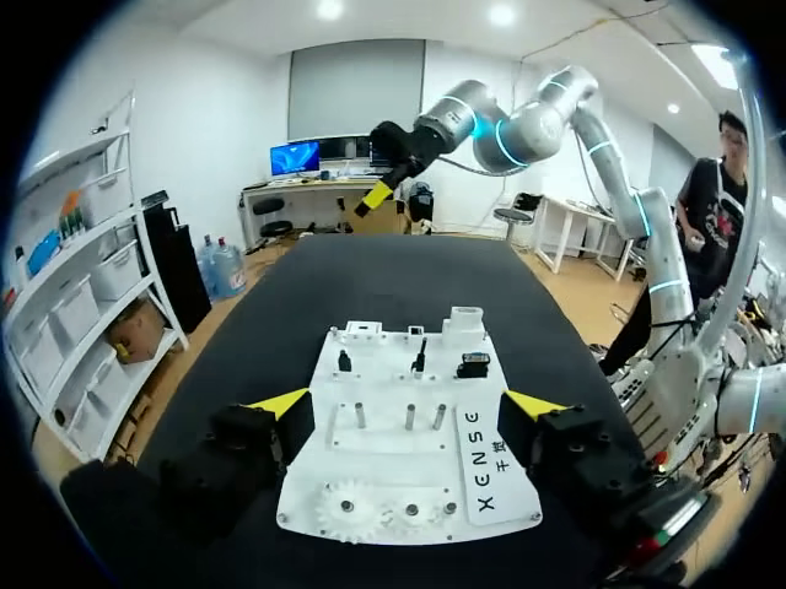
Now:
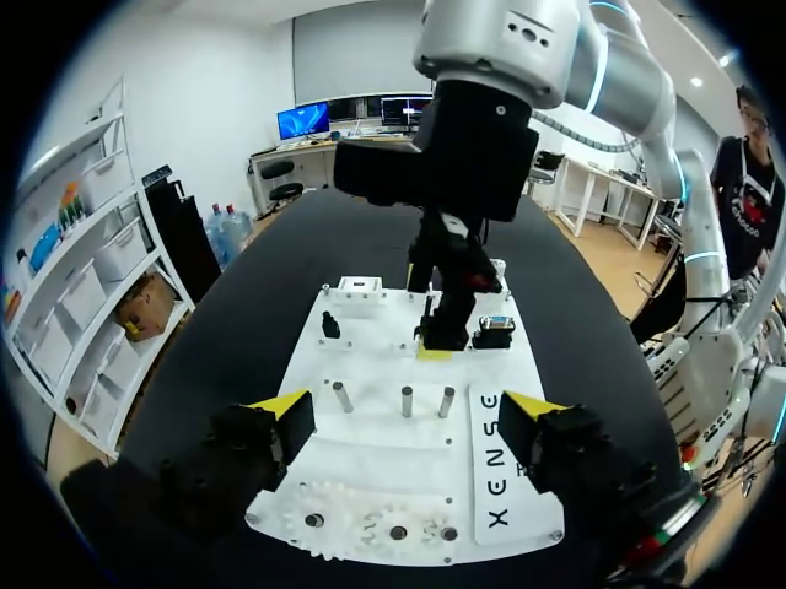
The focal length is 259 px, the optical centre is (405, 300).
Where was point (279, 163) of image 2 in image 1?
[270, 200]
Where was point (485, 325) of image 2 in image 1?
[467, 360]
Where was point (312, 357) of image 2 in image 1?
[328, 386]
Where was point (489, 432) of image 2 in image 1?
[473, 440]
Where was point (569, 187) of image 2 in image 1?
[548, 225]
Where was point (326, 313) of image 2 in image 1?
[342, 351]
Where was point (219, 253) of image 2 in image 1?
[209, 284]
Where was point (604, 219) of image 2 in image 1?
[583, 253]
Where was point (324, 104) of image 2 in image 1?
[316, 143]
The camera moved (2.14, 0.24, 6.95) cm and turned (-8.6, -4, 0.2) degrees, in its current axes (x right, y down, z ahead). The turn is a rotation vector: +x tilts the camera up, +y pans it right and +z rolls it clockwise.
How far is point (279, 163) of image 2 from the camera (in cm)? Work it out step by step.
Match in image 1: (270, 200)
Lens distortion: too large to triangulate
Estimated depth ≈ 182.6 cm
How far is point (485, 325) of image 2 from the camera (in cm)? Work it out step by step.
Match in image 1: (467, 360)
Lens distortion: small
With the camera's turn undone = (467, 360) rotated by (8.6, 4, -0.2) degrees = (485, 321)
Parallax in y = 321 − 325 = -4 px, too small to triangulate
Estimated depth ≈ 22.8 cm
